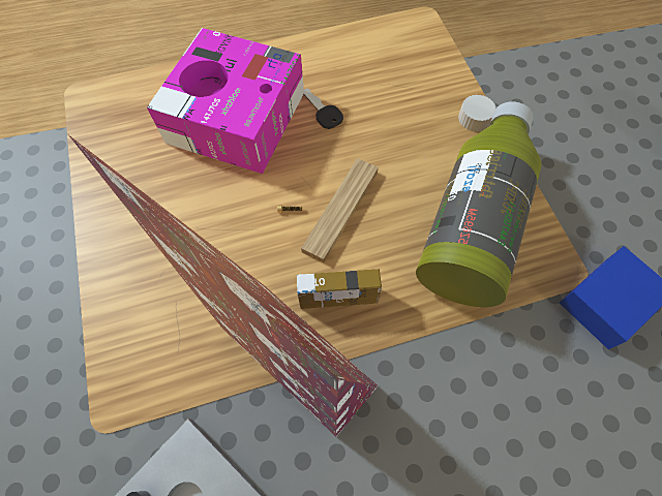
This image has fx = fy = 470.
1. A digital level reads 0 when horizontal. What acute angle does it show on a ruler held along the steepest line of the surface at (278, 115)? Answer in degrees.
about 90 degrees
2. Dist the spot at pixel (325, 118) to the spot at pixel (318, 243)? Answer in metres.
about 0.123m
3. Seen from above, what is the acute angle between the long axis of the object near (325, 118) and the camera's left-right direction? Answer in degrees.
about 55 degrees
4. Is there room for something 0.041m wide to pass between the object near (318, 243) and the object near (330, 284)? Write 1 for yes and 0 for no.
0
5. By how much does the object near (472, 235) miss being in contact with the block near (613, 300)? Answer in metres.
about 0.044m
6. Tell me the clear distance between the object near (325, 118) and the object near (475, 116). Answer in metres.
about 0.101m
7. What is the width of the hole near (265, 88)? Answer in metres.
about 0.010m
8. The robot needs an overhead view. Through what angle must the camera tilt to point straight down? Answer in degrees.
about 25 degrees
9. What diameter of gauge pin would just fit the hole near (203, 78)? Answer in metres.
about 0.039m
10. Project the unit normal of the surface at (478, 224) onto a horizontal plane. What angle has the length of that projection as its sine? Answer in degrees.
about 7 degrees
